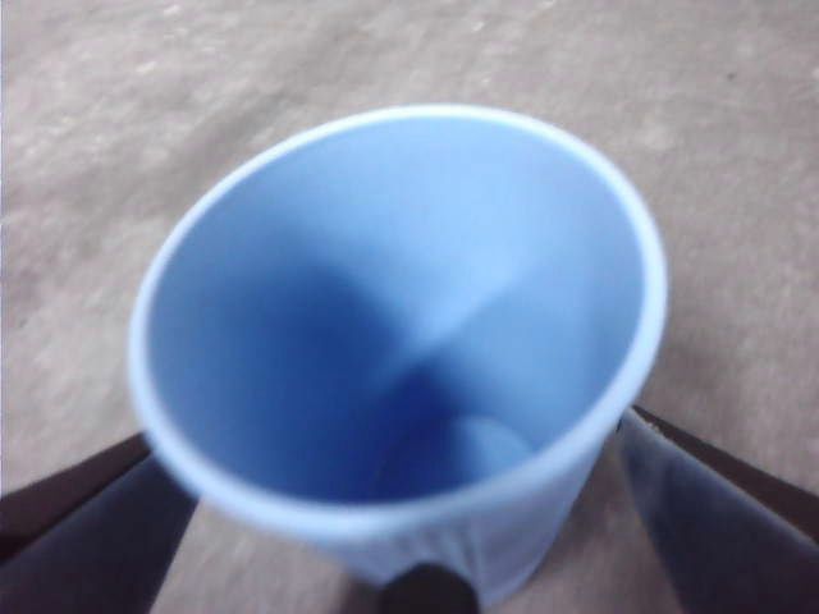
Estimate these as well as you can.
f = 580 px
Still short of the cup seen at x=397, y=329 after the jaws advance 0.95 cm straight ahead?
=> yes
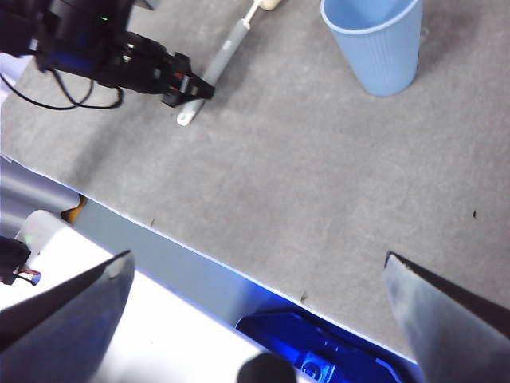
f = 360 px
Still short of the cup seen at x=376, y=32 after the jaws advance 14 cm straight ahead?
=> yes
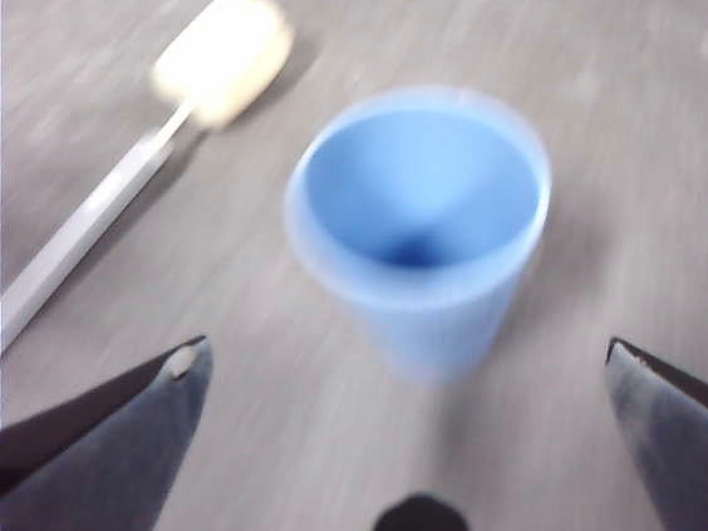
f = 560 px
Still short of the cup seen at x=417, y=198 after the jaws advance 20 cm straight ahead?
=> no
